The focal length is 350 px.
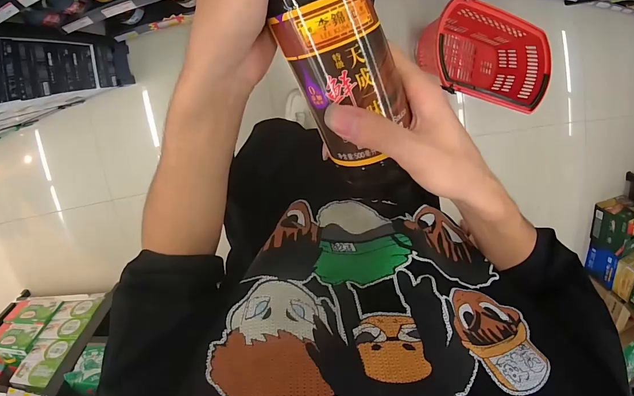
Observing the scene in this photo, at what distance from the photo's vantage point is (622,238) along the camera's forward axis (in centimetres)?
129.8

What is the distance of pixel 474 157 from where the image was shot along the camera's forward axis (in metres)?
0.238

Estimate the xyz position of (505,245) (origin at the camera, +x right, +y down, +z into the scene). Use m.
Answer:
(0.176, 0.045, 0.294)

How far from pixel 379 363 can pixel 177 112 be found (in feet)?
0.710

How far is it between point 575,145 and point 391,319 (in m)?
1.686

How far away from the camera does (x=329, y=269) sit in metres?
0.300

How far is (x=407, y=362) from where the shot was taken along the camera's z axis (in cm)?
21.3

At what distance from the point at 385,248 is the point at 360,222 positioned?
51mm

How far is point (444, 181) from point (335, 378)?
150 mm

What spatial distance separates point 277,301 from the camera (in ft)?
0.870

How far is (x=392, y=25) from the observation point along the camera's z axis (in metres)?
1.150

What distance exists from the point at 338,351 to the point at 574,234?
1892 mm

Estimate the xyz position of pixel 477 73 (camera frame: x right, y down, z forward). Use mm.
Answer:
(630, -479, 1217)

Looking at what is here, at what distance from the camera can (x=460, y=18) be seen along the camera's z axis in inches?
39.60

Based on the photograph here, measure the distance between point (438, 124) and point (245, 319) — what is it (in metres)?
0.199

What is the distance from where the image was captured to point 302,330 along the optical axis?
9.58 inches

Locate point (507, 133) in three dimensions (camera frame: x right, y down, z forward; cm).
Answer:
(79.8, -26.4, 130.3)

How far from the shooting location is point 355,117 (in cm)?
20.6
